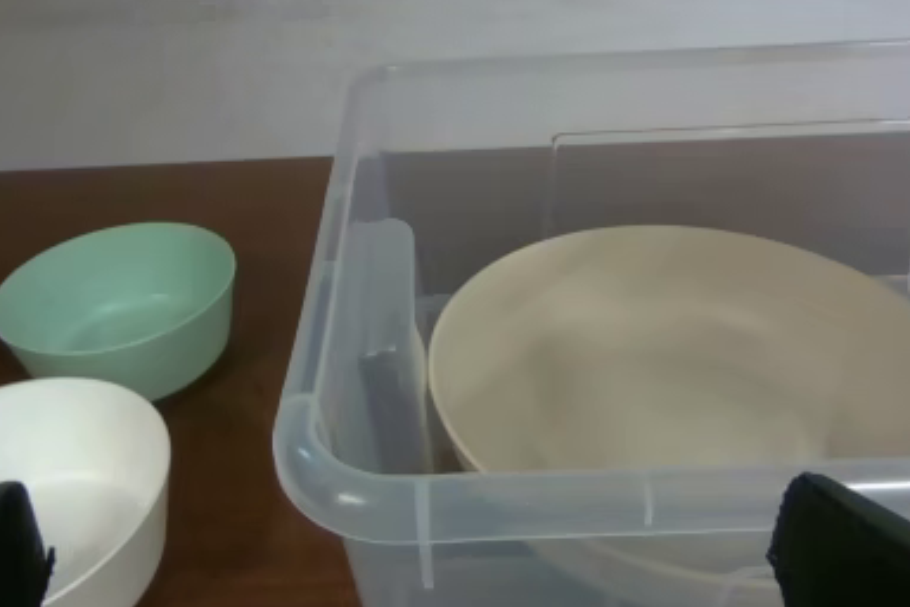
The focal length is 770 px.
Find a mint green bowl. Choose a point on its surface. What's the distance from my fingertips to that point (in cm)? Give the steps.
Where the fingertips would meet: at (410, 521), depth ≈ 9.5 cm
Mint green bowl: at (112, 309), depth ≈ 43.1 cm
Ahead = object depth − fingertip depth = 43.1 − 9.5 = 33.6 cm
Right of the fingertips ≈ -17.1 cm
Down from the fingertips ≈ 0.0 cm
Straight-line distance = √(ahead² + right² + down²) = √(33.6² + (-17.1)² + 0.0²) = 37.7 cm
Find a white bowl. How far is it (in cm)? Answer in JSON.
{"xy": [60, 435], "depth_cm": 31.5}
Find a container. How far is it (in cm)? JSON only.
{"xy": [501, 152], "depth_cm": 37.5}
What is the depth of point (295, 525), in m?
0.307
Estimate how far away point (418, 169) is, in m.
0.377
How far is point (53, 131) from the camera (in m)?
0.629
